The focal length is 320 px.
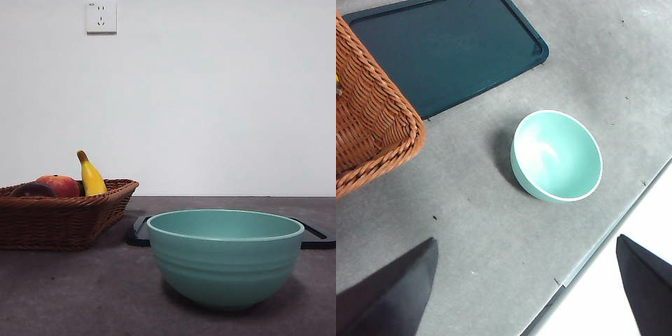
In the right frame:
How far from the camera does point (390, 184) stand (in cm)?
35.4

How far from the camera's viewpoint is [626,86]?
0.563 metres

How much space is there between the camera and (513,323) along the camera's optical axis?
0.339 meters

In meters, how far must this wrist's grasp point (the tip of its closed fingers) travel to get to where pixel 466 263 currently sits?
0.242

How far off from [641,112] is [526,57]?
227 mm

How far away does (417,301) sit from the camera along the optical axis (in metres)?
0.106

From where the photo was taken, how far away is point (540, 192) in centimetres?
36.8

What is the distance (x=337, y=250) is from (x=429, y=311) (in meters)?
0.105

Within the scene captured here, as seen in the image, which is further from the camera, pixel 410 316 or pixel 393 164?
pixel 393 164

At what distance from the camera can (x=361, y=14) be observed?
418 mm

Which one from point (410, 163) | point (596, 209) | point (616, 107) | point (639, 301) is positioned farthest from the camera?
point (616, 107)

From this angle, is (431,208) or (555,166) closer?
(431,208)

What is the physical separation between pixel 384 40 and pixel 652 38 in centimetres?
53.5

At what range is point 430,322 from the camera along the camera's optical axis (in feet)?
1.034

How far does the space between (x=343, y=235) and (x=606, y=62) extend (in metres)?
0.494

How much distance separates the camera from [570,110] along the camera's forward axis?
49.2 cm

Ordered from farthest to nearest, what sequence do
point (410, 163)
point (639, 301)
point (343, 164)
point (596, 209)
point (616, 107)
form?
point (616, 107)
point (596, 209)
point (410, 163)
point (343, 164)
point (639, 301)

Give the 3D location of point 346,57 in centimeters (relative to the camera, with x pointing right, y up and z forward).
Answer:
(-16.2, 11.4, 34.2)

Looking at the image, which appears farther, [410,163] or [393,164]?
[410,163]

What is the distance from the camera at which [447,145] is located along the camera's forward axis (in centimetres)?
39.6

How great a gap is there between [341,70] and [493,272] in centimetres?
27.0

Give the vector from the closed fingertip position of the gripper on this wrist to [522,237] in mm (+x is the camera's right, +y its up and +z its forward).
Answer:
(12, -53, 259)

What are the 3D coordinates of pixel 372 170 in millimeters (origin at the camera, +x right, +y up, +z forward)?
(-116, -2, 292)

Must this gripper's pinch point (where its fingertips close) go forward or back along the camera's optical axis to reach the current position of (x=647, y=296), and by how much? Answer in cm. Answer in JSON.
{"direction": "back", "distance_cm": 3.0}

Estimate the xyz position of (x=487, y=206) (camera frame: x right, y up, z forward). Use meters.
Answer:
(-0.020, -0.046, 0.382)

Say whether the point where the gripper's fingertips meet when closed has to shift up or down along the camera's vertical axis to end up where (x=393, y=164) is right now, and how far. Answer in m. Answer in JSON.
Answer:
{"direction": "up", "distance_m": 0.033}

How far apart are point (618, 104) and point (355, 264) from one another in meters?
0.453
